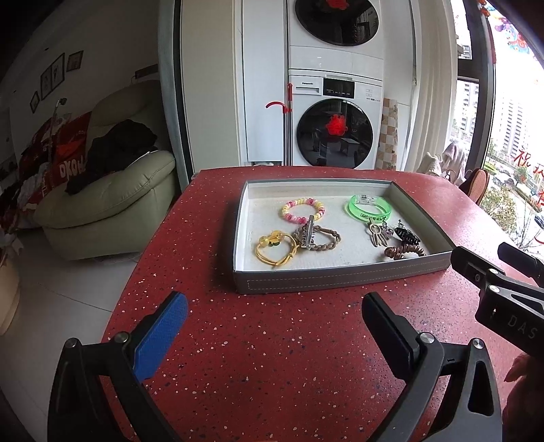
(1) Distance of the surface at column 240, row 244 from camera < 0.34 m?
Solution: Yes.
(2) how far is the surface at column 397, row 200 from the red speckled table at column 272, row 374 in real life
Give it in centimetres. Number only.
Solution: 36.6
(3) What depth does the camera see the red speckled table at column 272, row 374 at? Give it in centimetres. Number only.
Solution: 14.8
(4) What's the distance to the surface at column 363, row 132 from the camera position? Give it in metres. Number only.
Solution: 1.146
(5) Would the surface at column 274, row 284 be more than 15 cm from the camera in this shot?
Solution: Yes.
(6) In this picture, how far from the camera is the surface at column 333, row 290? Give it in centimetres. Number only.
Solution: 21.7
